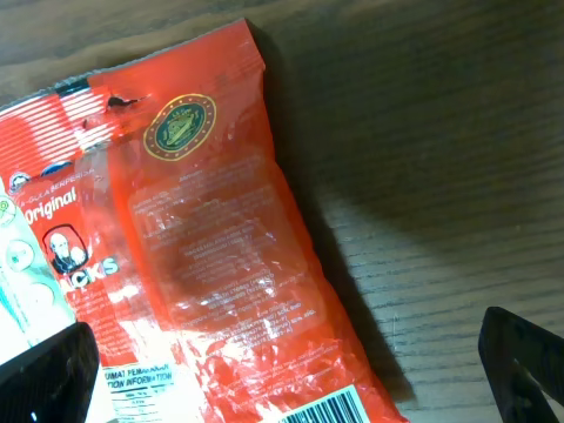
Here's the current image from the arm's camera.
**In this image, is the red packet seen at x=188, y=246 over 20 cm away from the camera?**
no

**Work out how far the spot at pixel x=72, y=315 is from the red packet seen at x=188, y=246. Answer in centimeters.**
About 6.1 cm, straight-line.

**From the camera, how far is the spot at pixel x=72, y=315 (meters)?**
That's 0.145 m.

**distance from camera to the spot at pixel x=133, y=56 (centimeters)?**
That's 15.6 cm.

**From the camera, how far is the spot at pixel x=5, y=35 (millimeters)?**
170 mm from the camera.

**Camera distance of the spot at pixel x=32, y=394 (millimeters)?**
It's about 72 mm away.

